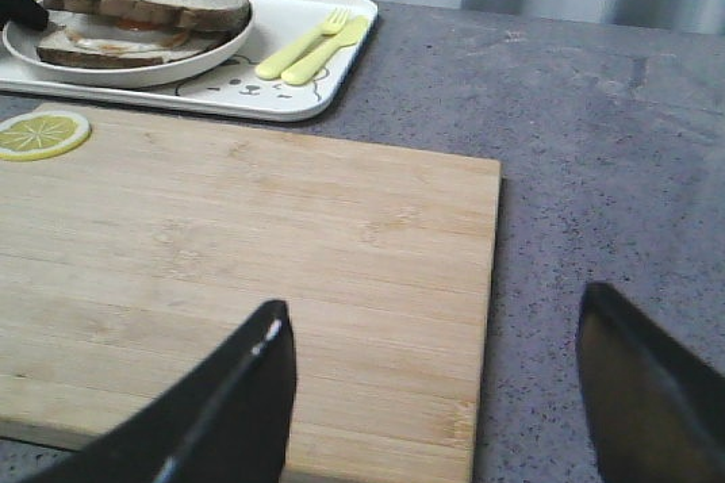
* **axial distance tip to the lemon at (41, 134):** 31.0 centimeters
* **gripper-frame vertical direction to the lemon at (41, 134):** down
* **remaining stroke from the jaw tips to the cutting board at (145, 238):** 22.1 centimeters
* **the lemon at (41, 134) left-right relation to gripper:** left
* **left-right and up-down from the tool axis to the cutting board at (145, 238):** 15.6 centimeters to the left, 9.4 centimeters down
